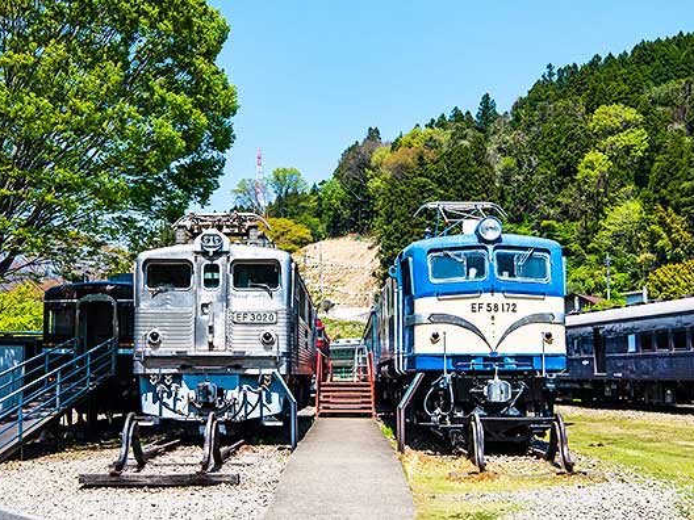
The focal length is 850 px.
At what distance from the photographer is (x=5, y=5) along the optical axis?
15451mm

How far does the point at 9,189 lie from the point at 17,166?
0.56m

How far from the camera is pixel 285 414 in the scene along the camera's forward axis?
1667cm

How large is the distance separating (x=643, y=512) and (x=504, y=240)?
6257mm

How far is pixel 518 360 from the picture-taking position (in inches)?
560

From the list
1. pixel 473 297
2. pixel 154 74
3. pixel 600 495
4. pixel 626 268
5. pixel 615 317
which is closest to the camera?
pixel 600 495

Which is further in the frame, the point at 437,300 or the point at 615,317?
the point at 615,317

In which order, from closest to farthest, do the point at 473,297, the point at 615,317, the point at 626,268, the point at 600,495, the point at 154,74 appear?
the point at 600,495 → the point at 473,297 → the point at 154,74 → the point at 615,317 → the point at 626,268

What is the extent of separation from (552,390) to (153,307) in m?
7.29

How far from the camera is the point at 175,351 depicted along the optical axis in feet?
50.3

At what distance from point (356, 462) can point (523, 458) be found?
3025 millimetres

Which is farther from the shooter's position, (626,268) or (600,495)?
(626,268)

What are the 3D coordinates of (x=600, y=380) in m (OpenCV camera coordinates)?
(8.69, 4.13, 29.53)

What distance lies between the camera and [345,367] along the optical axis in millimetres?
48024

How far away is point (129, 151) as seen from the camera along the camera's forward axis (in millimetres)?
15676

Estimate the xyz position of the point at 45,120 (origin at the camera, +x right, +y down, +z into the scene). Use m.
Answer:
(-5.19, -2.41, 14.47)

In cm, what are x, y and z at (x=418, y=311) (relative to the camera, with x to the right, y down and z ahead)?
(122, 88, 1450)

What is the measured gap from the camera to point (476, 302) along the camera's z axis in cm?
1432

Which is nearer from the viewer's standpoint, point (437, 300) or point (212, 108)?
point (437, 300)

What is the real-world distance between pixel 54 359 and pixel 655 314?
17.2 meters

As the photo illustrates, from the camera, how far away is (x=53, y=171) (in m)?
15.1

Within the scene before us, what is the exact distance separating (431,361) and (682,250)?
64031 millimetres

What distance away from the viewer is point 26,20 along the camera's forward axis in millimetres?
15704
